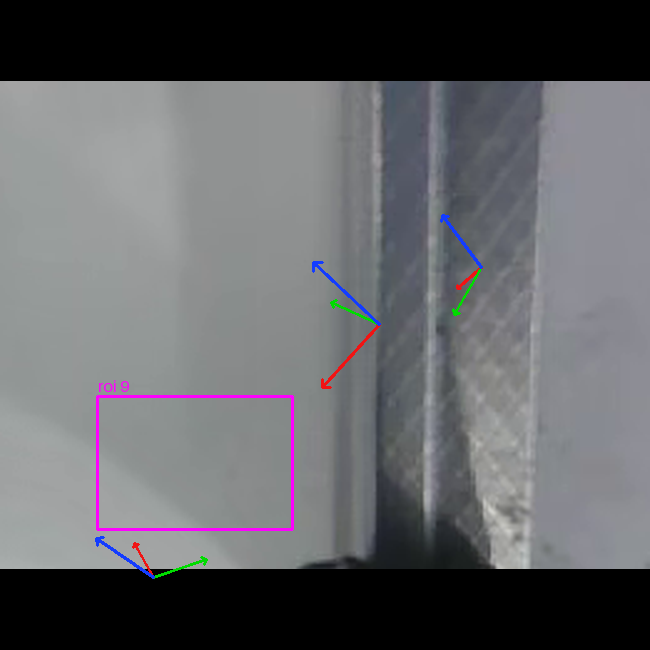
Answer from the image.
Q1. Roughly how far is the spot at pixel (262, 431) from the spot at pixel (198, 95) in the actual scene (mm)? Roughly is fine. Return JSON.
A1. {"value_mm": 39}

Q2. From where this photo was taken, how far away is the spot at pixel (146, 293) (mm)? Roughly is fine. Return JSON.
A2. {"value_mm": 135}

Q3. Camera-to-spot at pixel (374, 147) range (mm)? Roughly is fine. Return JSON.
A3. {"value_mm": 132}

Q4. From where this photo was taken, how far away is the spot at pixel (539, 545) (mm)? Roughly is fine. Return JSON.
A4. {"value_mm": 146}

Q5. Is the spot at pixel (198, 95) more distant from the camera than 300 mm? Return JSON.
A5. {"value": false}

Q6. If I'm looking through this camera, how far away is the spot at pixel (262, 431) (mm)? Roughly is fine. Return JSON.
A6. {"value_mm": 141}

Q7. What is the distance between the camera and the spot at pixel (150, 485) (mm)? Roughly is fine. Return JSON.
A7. {"value_mm": 141}

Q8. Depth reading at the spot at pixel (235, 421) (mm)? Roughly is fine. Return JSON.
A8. {"value_mm": 140}

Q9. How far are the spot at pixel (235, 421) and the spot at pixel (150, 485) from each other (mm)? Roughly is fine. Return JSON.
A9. {"value_mm": 12}

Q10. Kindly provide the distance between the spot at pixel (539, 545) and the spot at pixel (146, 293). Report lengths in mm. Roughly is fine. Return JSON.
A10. {"value_mm": 55}

